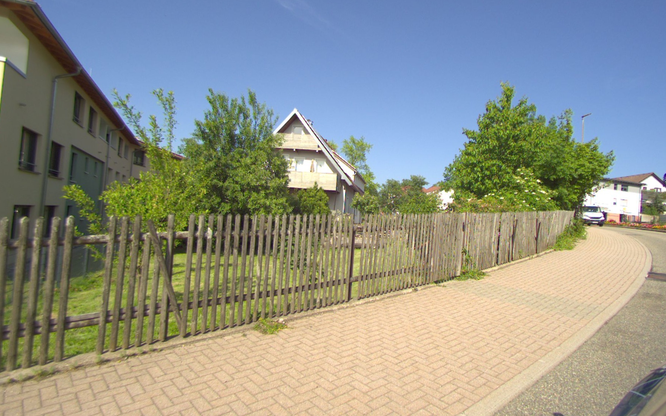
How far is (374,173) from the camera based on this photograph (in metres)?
67.7

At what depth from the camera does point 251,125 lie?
62.6 feet

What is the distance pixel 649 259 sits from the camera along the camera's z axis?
408 inches

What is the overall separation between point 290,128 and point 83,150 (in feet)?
56.8

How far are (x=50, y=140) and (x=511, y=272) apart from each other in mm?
19316

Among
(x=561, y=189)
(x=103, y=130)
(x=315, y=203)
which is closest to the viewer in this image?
(x=561, y=189)

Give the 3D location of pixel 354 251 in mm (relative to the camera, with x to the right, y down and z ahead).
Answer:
(319, 598, 5373)

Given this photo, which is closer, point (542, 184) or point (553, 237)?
point (553, 237)

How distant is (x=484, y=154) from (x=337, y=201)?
735 inches

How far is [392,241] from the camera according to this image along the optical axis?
5.78 meters

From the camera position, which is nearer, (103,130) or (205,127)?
(205,127)

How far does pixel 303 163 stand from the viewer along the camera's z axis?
35115mm

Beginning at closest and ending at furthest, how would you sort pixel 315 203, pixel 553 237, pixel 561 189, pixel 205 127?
1. pixel 553 237
2. pixel 561 189
3. pixel 205 127
4. pixel 315 203

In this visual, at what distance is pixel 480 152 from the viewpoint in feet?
50.9

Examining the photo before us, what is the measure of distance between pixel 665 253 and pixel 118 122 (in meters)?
33.1

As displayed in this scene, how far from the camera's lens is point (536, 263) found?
30.4 ft

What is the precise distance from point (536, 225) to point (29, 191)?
61.5 feet

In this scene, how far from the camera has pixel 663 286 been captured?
7.04 m

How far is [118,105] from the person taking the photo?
18.6 feet

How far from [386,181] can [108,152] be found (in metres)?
48.6

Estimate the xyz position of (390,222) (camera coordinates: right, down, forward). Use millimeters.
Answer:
(890, 214, 5736)

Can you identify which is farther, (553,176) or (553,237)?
(553,176)

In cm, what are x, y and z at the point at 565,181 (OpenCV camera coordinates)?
(903, -97, 1438)
